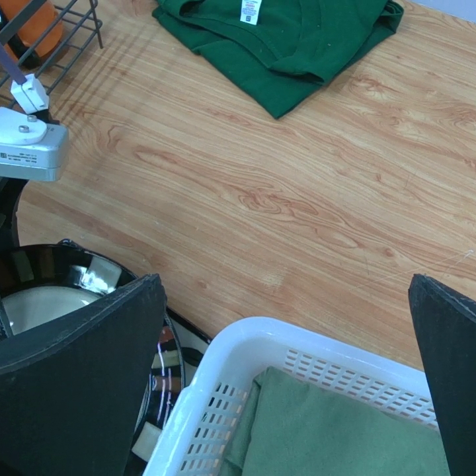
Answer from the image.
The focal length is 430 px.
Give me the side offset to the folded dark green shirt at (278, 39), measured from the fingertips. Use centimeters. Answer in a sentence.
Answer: The lateral shift required before the jaws line up with the folded dark green shirt at (278, 39) is 1.2 centimeters to the left.
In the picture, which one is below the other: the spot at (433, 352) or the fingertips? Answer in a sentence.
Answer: In the picture, the spot at (433, 352) is below the fingertips.
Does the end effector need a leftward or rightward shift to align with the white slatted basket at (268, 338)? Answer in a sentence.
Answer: Relative to the gripper, the white slatted basket at (268, 338) is on the left.
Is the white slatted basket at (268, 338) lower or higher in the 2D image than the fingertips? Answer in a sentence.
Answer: In the 2D image, the white slatted basket at (268, 338) appears lower than the fingertips.
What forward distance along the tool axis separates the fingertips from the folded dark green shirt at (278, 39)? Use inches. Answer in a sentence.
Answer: The approach depth from the fingertips to the folded dark green shirt at (278, 39) is about 16.0 inches.
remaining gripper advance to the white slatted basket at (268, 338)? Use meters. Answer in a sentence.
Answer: The fingertips would come level with the white slatted basket at (268, 338) after a forward move of 0.048 meters.
